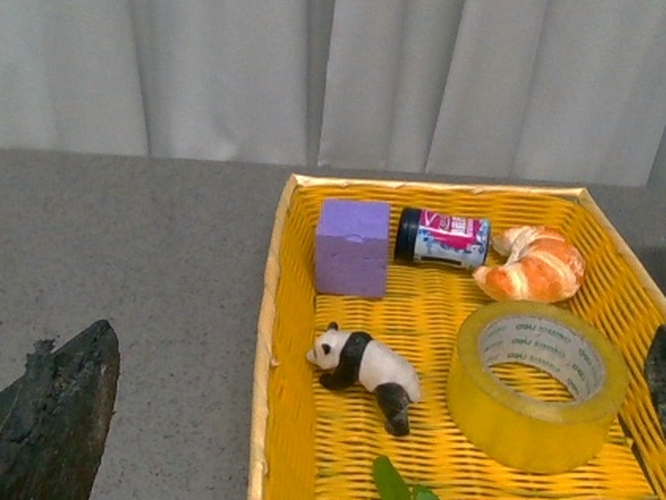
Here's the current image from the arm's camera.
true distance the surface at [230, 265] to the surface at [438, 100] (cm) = 30.2
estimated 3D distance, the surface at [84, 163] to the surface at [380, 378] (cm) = 46.3
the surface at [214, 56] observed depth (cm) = 66.8
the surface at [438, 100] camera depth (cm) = 69.4
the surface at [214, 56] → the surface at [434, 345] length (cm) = 38.9
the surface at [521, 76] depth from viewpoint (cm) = 66.8
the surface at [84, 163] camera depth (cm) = 70.4
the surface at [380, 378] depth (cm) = 41.4
